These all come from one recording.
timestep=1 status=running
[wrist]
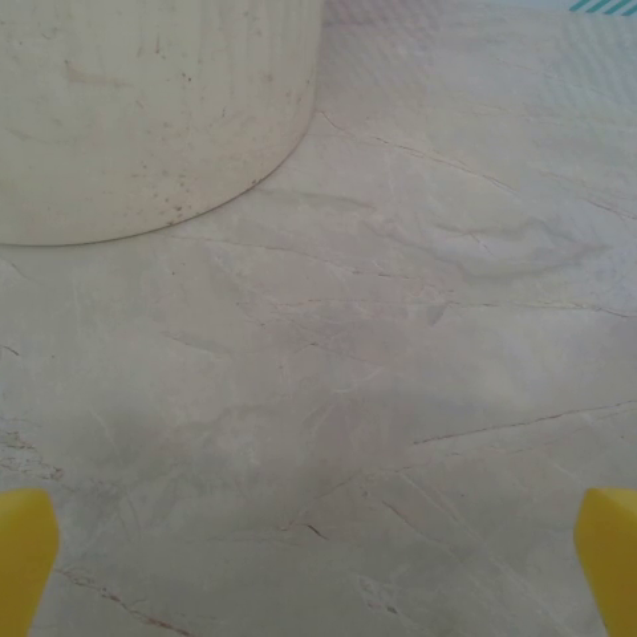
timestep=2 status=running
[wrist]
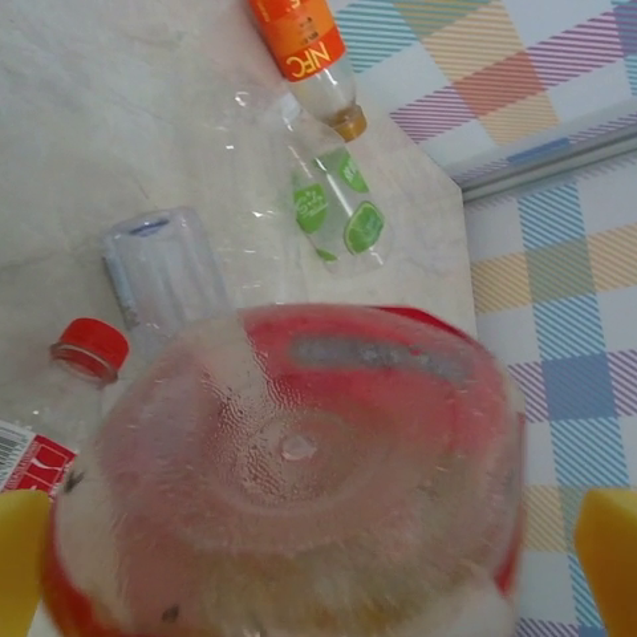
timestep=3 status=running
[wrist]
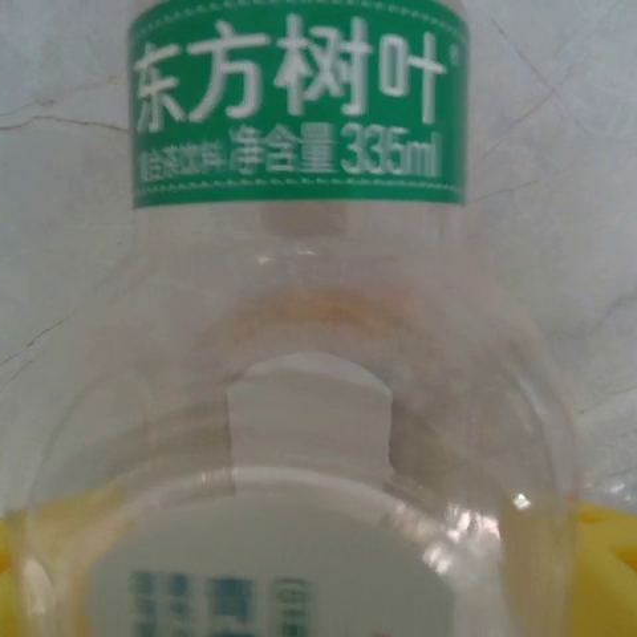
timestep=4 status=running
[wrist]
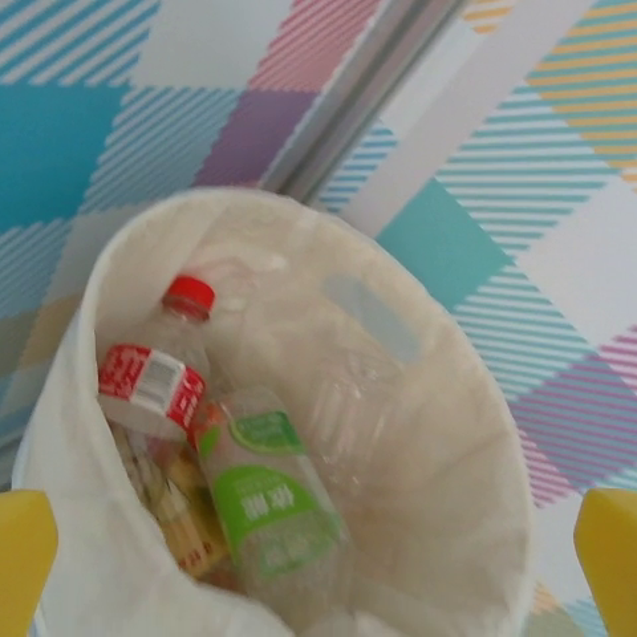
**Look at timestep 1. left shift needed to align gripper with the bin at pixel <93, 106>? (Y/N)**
Y

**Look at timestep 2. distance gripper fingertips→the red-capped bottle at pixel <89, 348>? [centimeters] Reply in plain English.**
About 17.0 centimetres straight-line.

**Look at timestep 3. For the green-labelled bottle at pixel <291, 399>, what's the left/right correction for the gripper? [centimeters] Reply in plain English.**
Just about 0.4 centimetres to the left.

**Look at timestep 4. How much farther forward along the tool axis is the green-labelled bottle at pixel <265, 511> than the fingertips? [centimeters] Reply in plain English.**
12.4 centimetres ahead.

